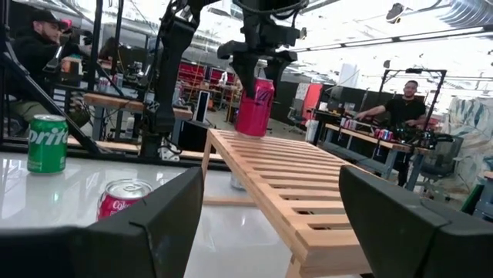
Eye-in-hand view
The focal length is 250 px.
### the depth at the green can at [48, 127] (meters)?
0.524

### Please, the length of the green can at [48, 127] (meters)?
0.127

